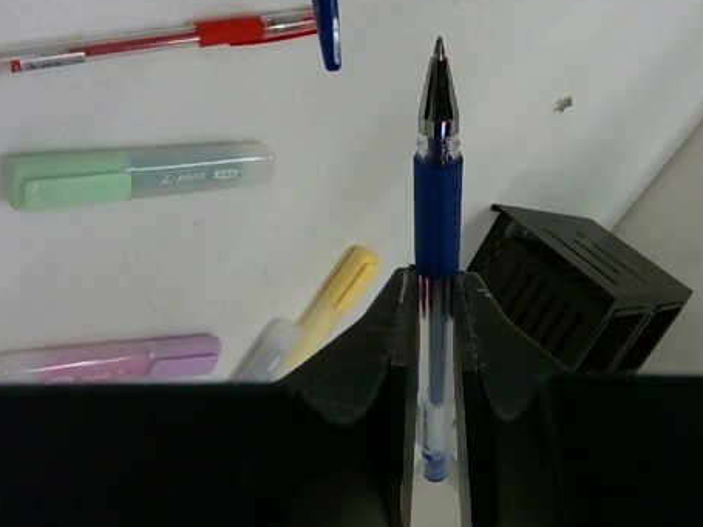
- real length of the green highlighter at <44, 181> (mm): 120
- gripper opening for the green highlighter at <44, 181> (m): 0.022
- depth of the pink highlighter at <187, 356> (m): 0.352
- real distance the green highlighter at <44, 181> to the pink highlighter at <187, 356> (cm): 14.8
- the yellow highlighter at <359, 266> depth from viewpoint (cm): 41.5
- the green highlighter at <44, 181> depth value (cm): 24.2
